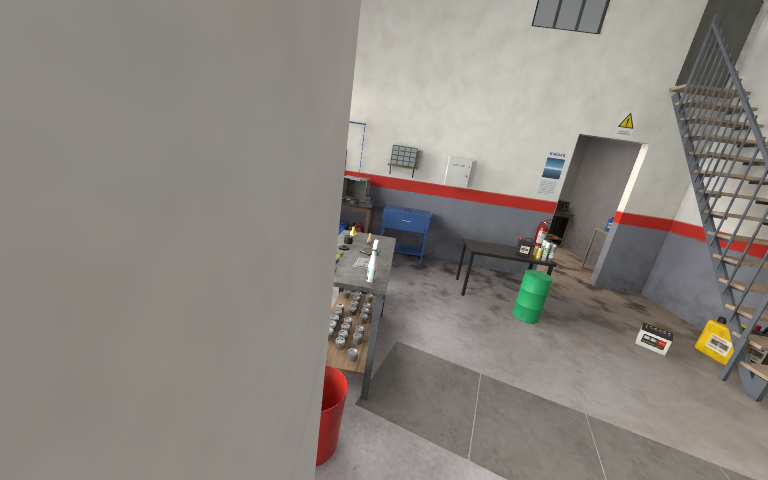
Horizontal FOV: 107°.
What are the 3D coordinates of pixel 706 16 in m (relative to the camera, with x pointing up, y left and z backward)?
(3.037, -4.383, -3.902)

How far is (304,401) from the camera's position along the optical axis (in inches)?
12.64

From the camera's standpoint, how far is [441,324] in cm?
317.8

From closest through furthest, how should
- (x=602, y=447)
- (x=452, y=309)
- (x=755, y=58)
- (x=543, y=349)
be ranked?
(x=602, y=447), (x=543, y=349), (x=452, y=309), (x=755, y=58)

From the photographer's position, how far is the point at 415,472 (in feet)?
5.42

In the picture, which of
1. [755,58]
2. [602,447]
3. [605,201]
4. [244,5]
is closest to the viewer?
[244,5]

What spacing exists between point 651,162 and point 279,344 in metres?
6.08

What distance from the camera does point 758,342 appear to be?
2.75 m

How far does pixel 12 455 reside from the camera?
6.1 cm

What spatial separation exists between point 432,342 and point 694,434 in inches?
81.17

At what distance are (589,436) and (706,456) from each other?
2.702 ft

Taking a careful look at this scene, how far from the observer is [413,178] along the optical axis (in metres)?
4.81

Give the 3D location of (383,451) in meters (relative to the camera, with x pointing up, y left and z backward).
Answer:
(-1.282, 0.003, -1.741)

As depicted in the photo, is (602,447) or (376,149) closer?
(602,447)

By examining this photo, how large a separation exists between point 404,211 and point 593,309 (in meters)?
3.07

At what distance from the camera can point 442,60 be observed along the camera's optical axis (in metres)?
4.29

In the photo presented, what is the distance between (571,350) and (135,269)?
149.51 inches

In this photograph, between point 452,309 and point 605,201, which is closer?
point 452,309

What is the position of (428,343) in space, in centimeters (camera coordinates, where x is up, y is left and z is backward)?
(-101.6, -43.7, -281.9)

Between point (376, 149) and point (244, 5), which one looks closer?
point (244, 5)

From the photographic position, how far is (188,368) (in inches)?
4.50

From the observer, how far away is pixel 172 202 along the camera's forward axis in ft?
0.30

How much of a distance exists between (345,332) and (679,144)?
18.364 feet
